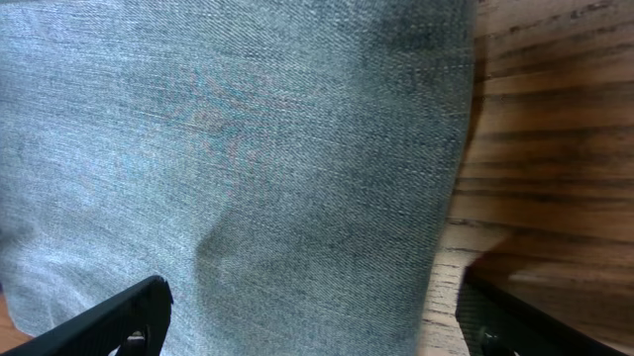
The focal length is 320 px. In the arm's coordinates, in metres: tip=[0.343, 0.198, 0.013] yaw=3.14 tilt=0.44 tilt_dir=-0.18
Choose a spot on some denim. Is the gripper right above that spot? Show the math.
Denim: at (232, 130)
Where the gripper would land: (336, 261)
Offset right in the picture ≈ -0.039 m
Offset up in the picture ≈ 0.042 m
Picture right, in the arm's axes = (cos(yaw), sin(yaw)) = (cos(3.14), sin(3.14)) = (-1.000, 0.002)
Picture up, in the arm's axes = (-sin(yaw), cos(yaw)) = (-0.002, -1.000)
Move = offset right × picture right + offset up × picture up = -0.039 × (-1.000, 0.002) + 0.042 × (-0.002, -1.000) = (0.039, -0.042) m
New position = tip + move = (0.343, 0.198) + (0.039, -0.042) = (0.382, 0.156) m
Distance to move = √(0.039² + (-0.042)²) = 0.057 m
Lined up (within 0.02 m)? 0.057 ≥ 0.02, so no
